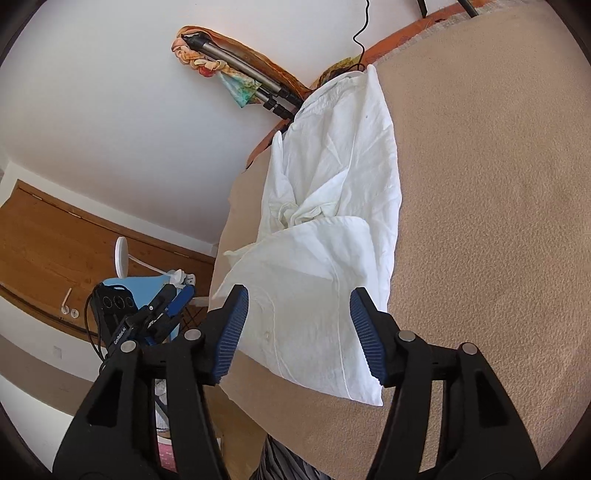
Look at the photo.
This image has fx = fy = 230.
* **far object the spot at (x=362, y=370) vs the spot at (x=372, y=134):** spot at (x=372, y=134)
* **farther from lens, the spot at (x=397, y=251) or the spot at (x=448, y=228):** spot at (x=397, y=251)
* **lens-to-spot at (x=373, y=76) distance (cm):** 25
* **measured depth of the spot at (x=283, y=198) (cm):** 33
